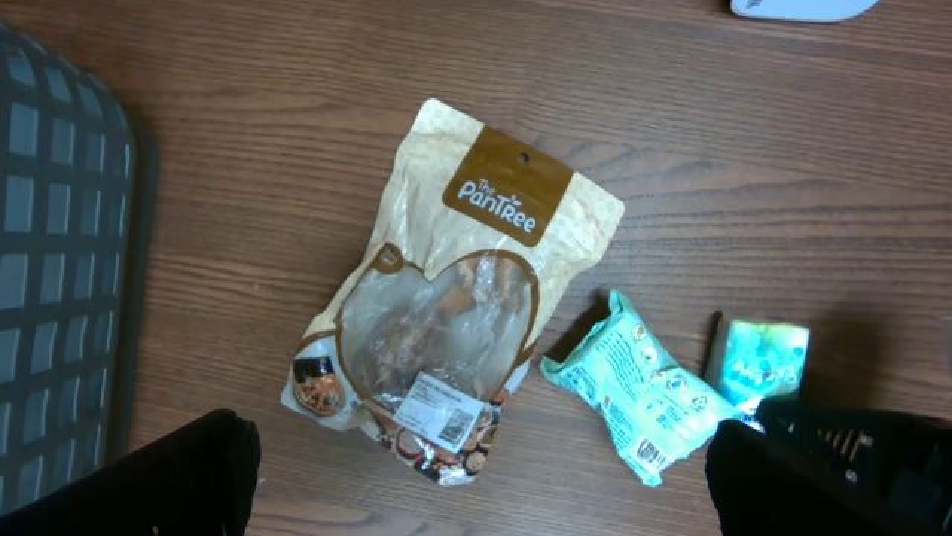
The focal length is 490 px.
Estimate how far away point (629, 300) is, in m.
0.336
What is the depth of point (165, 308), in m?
0.349
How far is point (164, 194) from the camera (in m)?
0.346
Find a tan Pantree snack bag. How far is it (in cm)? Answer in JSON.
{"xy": [497, 222], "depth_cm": 30.6}
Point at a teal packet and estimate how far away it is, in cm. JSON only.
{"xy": [662, 410], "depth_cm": 31.1}
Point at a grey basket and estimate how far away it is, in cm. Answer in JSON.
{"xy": [67, 140], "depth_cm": 24.9}
